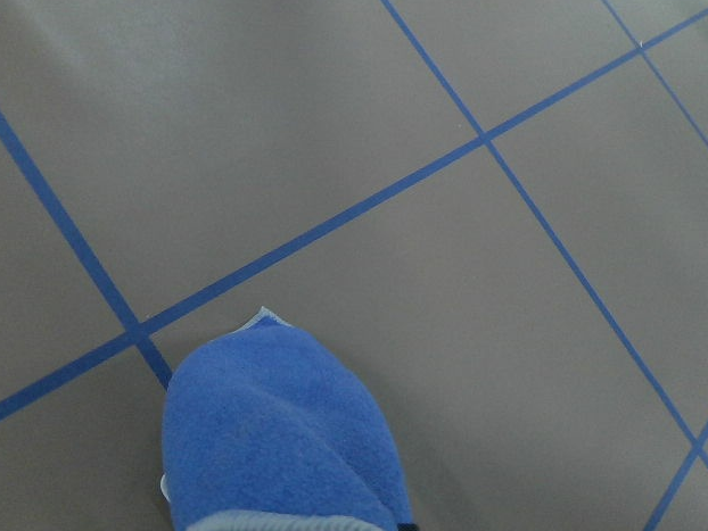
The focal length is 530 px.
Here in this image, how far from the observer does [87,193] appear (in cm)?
34.4

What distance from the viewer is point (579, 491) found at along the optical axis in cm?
44.1

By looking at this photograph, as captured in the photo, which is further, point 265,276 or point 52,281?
point 265,276

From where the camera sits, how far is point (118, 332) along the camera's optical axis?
32.8 cm

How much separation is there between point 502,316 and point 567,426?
110 millimetres

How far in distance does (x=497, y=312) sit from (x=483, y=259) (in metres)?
0.048

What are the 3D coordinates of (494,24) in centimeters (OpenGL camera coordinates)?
(15.3, 26.3, -57.9)

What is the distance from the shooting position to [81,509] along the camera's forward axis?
29.3 cm

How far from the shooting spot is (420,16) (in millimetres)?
531

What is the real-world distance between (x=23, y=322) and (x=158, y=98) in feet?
0.591

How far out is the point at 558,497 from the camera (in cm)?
43.1

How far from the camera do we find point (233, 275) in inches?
14.51

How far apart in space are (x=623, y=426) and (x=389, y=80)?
38.4 centimetres

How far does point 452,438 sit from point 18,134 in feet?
1.206

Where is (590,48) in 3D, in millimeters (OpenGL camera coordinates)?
(287, 264, -645)

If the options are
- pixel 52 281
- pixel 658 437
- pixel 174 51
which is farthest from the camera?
pixel 658 437

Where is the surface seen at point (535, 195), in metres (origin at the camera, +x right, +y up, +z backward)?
(0.180, 0.070, -0.525)

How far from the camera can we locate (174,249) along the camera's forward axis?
358mm

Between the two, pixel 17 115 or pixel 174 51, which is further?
pixel 174 51

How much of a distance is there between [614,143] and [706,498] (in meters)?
0.381

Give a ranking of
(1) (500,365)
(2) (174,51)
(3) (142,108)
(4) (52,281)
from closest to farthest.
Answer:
(4) (52,281)
(3) (142,108)
(2) (174,51)
(1) (500,365)

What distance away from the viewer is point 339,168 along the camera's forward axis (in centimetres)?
43.5

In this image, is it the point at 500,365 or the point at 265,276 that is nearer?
the point at 265,276
